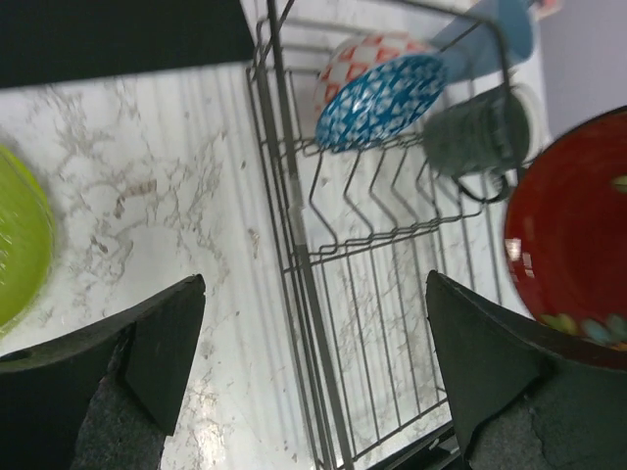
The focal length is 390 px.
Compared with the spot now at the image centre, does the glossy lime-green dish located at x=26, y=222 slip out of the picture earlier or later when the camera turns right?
earlier
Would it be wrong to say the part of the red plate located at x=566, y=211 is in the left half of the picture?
yes
